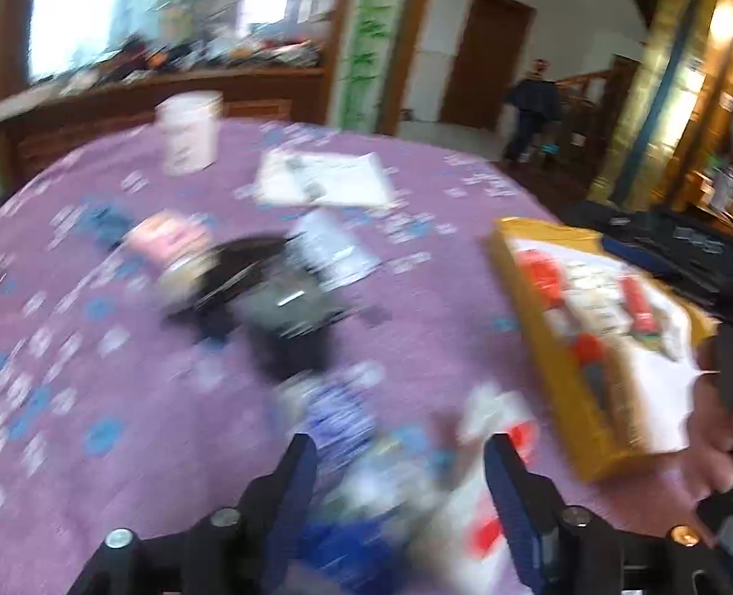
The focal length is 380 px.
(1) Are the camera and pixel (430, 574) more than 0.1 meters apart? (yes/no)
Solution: Yes
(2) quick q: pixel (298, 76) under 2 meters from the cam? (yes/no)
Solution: Yes
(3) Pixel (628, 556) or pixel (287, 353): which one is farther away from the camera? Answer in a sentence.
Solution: Between pixel (287, 353) and pixel (628, 556), the one that lies farther from the camera is pixel (287, 353).
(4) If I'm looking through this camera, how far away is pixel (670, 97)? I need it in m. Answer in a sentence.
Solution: The camera depth at pixel (670, 97) is 1.350 meters.
